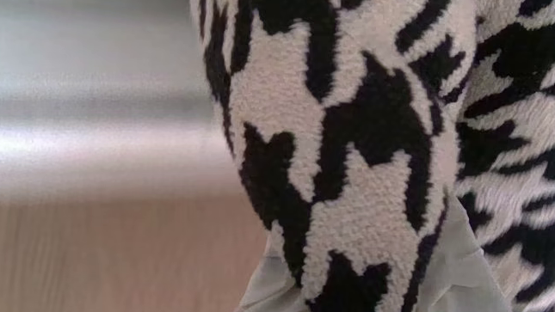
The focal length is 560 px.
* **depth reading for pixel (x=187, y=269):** 29.7 centimeters
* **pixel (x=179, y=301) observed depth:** 29.7 centimeters
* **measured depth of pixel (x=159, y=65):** 22.0 centimeters
